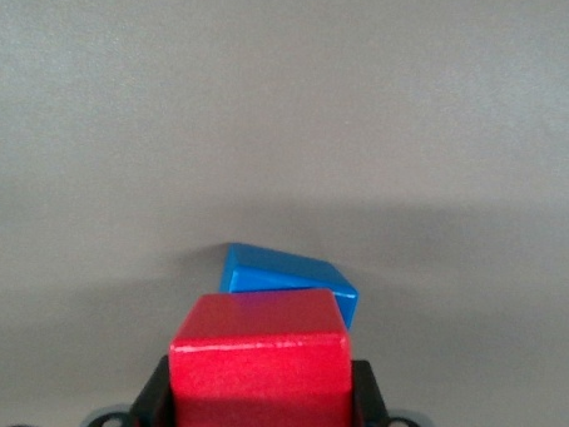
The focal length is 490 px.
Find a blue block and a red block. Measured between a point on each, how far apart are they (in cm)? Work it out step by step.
Blue block: pixel (287, 278), depth ≈ 18.9 cm
Red block: pixel (262, 407), depth ≈ 13.7 cm
Difference across the image ≈ 3.0 cm
Depth difference = 18.9 - 13.7 = 5.2 cm
Straight-line distance = √(difference across the image² + depth difference²) = √(3.0² + 5.2²) = 6.0 cm
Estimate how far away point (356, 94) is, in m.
0.23
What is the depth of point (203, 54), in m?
0.21
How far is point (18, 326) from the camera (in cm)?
21.3
